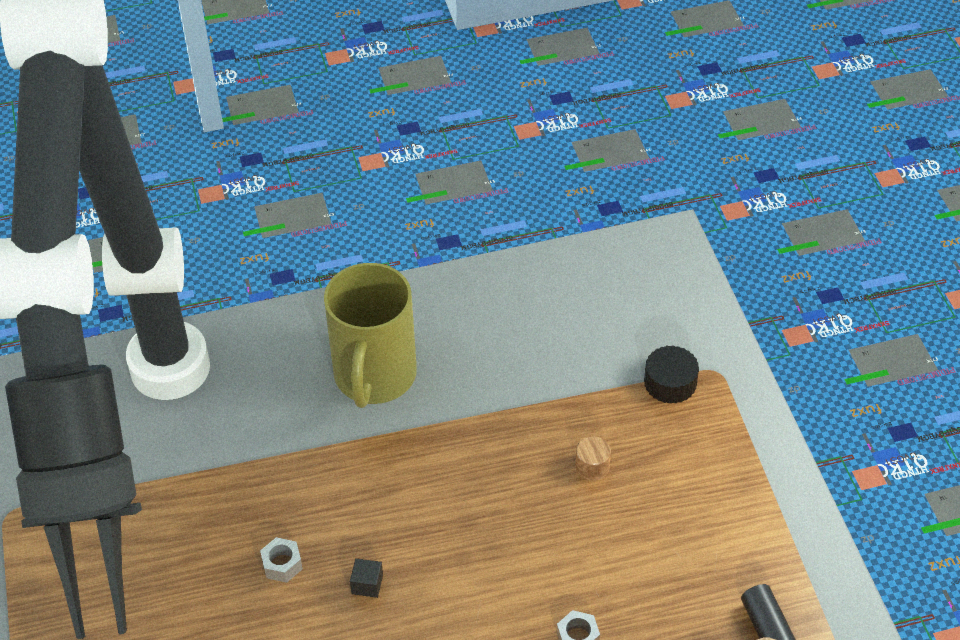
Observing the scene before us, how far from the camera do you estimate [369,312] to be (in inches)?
63.59

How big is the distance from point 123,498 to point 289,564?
0.948 feet

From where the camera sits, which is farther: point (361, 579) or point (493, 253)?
point (493, 253)

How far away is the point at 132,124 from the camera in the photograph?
10.366ft

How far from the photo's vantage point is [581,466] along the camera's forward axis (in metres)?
1.53

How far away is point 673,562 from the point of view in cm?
148.3

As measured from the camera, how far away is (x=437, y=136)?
3.13 m

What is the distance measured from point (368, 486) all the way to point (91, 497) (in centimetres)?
39.1

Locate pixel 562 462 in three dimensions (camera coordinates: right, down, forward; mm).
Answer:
(75, 130, 1552)

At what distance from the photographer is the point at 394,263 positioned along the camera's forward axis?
2931mm

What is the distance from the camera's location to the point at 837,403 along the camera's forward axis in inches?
107.38

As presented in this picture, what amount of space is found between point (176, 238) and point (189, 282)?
142.8 cm

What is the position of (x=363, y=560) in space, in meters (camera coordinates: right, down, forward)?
(-0.100, 0.207, 1.461)

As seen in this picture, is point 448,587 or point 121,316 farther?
point 121,316

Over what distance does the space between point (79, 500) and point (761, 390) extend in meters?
0.69

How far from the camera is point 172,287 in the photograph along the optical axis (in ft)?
4.90

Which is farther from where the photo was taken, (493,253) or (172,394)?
(493,253)

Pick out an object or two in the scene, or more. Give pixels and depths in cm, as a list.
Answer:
- cube [366,577]: 145.0 cm
- cap [671,374]: 158.3 cm
